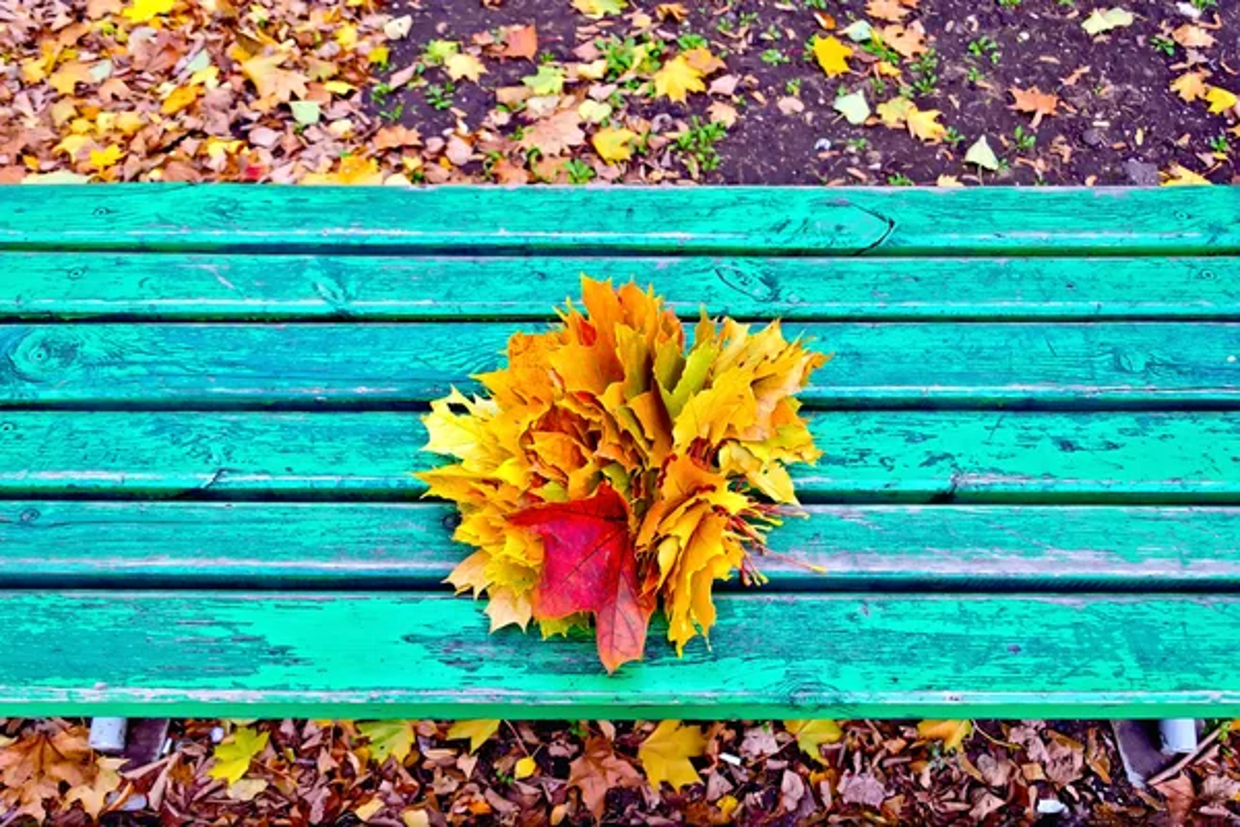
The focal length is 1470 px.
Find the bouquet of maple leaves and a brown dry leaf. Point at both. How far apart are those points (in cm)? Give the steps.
Bouquet of maple leaves: pixel (621, 468), depth ≈ 112.7 cm
Brown dry leaf: pixel (600, 774), depth ≈ 146.6 cm
Offset across the image ≈ 31.9 cm
Depth offset = 146.6 - 112.7 = 33.9 cm
Total distance = sqrt(offset across the image^2 + depth offset^2) = sqrt(31.9^2 + 33.9^2) = 46.5 cm
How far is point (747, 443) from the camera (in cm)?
116.5
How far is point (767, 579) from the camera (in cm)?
117.3
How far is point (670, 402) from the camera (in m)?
1.106
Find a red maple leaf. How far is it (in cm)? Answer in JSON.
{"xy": [592, 571], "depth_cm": 109.1}
